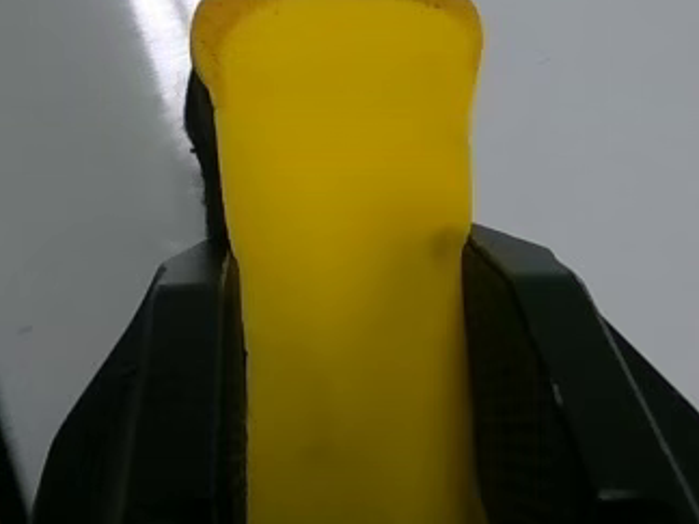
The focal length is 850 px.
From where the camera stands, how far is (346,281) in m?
0.093

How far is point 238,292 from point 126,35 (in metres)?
0.045

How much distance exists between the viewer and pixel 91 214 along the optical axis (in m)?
0.109

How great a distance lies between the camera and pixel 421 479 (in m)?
0.094

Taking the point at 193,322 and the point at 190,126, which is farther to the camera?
the point at 190,126

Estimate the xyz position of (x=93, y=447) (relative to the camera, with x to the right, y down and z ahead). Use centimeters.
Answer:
(-2.0, 1.5, 6.7)

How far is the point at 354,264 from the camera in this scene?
93mm

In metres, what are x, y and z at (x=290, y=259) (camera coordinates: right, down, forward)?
(-0.007, 0.000, 0.092)

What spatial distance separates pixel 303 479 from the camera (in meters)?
0.092

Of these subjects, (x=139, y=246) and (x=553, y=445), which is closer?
(x=553, y=445)

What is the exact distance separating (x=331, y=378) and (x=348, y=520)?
1.6 centimetres

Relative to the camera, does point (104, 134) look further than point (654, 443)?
Yes

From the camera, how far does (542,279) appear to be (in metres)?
0.084

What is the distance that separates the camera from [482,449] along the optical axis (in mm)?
92

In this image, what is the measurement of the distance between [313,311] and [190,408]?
0.086ft

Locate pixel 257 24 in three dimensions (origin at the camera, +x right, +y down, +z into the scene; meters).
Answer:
(-0.010, -0.027, 0.095)

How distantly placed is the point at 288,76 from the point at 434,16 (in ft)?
0.064

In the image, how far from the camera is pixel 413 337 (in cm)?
9.4

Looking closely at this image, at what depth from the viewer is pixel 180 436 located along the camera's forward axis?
66 millimetres
